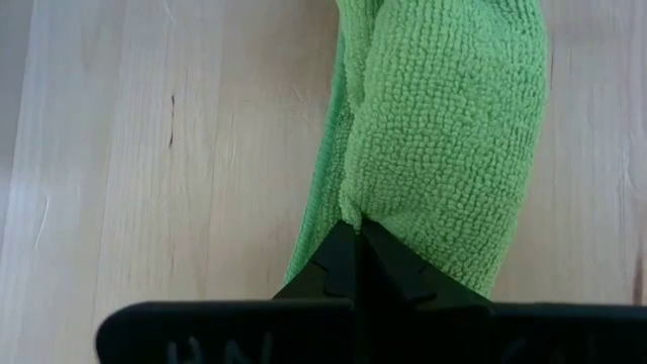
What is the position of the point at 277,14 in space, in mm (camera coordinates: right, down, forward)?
(-17, -58, 111)

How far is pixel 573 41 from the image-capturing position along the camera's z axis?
0.10m

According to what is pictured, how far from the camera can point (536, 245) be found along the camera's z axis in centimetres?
9.6

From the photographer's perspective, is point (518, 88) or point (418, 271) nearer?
point (418, 271)

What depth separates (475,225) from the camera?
0.10m

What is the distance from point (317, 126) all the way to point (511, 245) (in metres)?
0.07

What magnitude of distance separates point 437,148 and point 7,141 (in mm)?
158

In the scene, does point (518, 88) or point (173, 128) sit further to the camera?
point (173, 128)

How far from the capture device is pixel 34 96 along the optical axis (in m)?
0.12

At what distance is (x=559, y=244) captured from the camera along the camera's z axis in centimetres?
9.5

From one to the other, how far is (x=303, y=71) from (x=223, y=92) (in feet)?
0.09

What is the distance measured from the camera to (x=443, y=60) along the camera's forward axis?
94 millimetres

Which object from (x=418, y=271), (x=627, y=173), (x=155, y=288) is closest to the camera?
(x=418, y=271)

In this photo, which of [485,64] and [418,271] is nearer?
[418,271]

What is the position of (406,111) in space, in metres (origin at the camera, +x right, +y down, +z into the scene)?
(0.024, -0.022, 0.096)

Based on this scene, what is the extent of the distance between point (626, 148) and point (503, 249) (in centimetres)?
4.5

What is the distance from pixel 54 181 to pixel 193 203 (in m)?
0.06

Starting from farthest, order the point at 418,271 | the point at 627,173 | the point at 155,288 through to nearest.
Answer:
the point at 155,288 > the point at 627,173 > the point at 418,271

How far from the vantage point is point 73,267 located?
118mm

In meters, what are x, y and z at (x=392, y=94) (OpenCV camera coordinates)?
(0.020, -0.027, 0.096)

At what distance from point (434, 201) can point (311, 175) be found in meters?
0.04

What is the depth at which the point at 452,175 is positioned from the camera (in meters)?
0.10

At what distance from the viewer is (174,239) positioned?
113 millimetres
